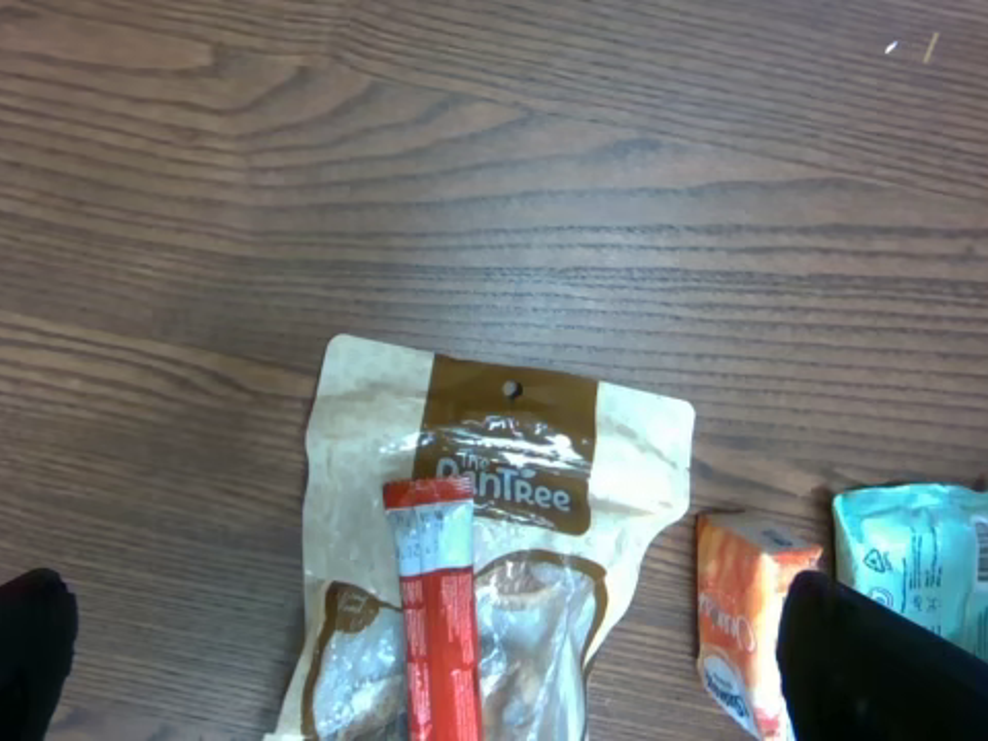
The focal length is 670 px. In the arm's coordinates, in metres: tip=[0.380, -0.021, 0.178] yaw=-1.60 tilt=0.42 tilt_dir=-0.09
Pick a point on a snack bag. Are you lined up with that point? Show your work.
Snack bag: at (569, 445)
Going straight down, the gripper lands at: (405, 444)
Offset right in the image ≈ 0.065 m
Offset up in the image ≈ 0.000 m
Image right, in the arm's axes = (cos(yaw), sin(yaw)) = (cos(-1.60), sin(-1.60)) = (-0.029, -1.000)
Image up, in the arm's axes = (-sin(yaw), cos(yaw)) = (1.000, -0.029)
Move = offset right × image right + offset up × image up = 0.065 × (-0.029, -1.000) + 0.000 × (1.000, -0.029) = (-0.002, -0.065) m
Target = tip + move = (0.380, -0.021) + (-0.002, -0.065) = (0.378, -0.086) m
Distance to move = √((-0.002)² + (-0.065)²) = 0.065 m
Lined up (within 0.02 m)? 0.065 ≥ 0.02, so no
